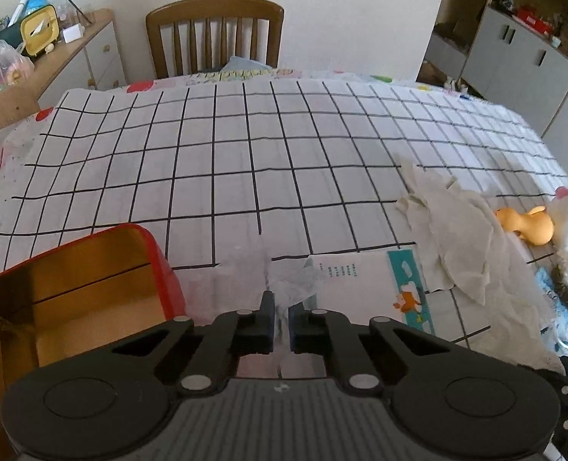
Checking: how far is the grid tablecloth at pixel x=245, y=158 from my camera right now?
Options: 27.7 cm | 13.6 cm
27.7 cm
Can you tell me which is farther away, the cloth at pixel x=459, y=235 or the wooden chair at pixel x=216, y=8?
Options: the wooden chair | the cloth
the wooden chair
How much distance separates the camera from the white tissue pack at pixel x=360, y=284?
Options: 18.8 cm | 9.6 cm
18.8 cm
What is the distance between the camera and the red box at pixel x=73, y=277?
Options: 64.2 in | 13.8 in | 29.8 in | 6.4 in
6.4 in
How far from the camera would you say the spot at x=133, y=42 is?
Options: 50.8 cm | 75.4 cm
75.4 cm
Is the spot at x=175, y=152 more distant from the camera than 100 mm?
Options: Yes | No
Yes
